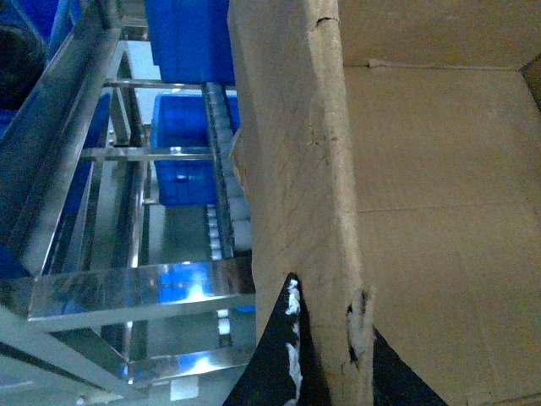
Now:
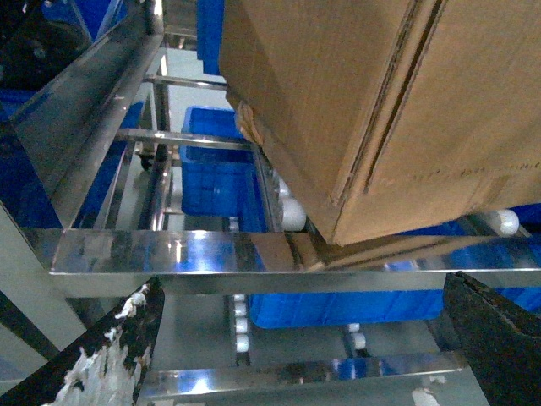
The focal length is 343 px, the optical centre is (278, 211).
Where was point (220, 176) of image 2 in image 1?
[193, 167]
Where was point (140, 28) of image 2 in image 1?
[95, 24]
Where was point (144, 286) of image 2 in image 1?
on the gripper
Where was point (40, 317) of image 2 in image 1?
[27, 349]
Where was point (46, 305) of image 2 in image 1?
[29, 341]
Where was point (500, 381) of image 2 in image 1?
on the gripper
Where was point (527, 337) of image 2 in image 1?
on the gripper
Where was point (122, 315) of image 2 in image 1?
on the gripper
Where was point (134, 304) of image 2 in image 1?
on the gripper
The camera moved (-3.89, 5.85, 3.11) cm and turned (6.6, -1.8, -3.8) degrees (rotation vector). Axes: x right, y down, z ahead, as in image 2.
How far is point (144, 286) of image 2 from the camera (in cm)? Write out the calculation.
Same point in image 1: it moves with the camera, so can't triangulate
Estimated depth ~ 9.0 cm
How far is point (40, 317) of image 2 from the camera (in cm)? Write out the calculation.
Same point in image 1: (27, 349)
Lens distortion: small
Without the rotation = (27, 349) rotated by (-6.6, 1.8, 3.8) degrees = (21, 376)
Parallax in y = 376 - 317 = 59 px
Pixels from centre = 376 - 211 = 165 px
Depth = (focal length * move down - pixels from centre * move ahead) / parallax = (343 * 5.85 - 165 * 3.11) / 59 = (2006.55 - 513.15) / 59 = 1493.4 / 59 = 25.3 cm
